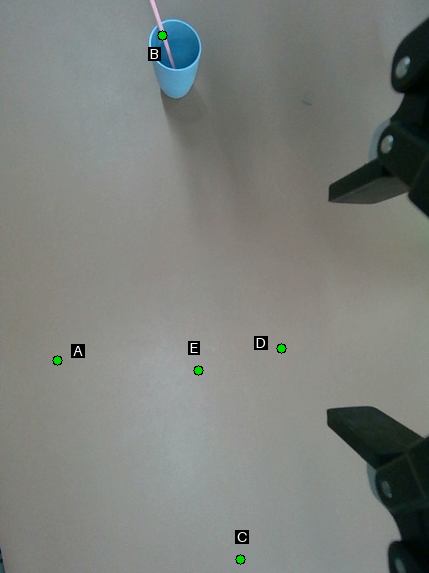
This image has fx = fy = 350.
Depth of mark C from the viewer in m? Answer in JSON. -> {"result_m": 0.634}
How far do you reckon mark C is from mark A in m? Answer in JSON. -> {"result_m": 0.494}
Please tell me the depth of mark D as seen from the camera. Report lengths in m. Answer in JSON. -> {"result_m": 0.641}
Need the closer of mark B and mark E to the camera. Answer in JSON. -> {"result": "mark B"}
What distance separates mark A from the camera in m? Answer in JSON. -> {"result_m": 0.591}
